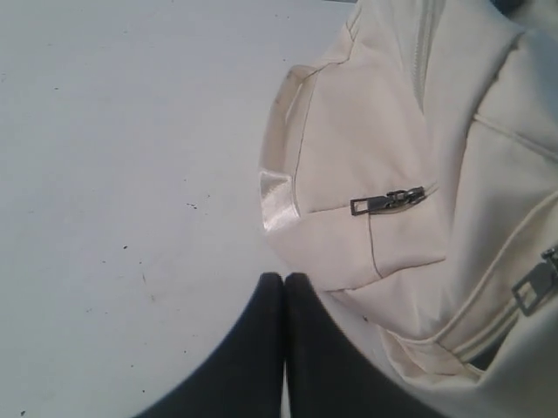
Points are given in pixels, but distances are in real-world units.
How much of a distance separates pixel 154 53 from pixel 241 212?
267 mm

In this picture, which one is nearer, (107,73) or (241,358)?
(241,358)

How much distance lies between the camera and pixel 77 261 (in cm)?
28.4

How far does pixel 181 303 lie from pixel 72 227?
10.1 cm

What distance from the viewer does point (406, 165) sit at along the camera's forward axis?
26.9 cm

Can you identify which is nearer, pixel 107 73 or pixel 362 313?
pixel 362 313

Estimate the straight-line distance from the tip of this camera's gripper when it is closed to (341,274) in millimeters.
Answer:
134

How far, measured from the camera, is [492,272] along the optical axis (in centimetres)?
17.3

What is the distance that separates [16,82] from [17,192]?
0.524ft

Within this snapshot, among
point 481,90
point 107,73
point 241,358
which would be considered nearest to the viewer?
point 241,358

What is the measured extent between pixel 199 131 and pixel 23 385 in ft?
0.798

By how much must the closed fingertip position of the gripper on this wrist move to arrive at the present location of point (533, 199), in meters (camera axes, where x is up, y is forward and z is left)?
(0.028, 0.038, -0.091)

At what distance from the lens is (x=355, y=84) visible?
353 mm

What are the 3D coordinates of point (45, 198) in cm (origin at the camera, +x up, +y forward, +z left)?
(-0.7, 32.2, 17.3)

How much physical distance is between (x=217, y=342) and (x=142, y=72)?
32.2cm

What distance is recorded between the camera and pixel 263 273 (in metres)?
0.289

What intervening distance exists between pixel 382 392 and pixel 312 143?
0.264 meters

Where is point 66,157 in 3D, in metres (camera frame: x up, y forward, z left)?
(0.027, 0.357, 0.175)

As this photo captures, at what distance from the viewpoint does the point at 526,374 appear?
6.32 inches

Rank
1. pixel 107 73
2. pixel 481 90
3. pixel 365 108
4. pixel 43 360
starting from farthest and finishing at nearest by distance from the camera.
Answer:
1. pixel 107 73
2. pixel 365 108
3. pixel 43 360
4. pixel 481 90

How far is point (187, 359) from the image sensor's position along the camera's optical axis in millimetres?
245

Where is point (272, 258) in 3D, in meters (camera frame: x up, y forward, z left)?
(-0.049, 0.303, 0.004)

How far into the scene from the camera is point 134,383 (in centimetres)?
23.3

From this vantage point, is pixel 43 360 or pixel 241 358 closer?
pixel 241 358

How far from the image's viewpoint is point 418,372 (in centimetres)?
23.0

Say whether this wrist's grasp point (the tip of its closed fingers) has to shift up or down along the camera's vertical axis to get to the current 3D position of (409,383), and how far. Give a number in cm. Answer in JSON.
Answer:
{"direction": "down", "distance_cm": 7.2}

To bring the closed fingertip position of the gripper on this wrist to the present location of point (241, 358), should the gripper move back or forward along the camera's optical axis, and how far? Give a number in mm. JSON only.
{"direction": "back", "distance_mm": 45}
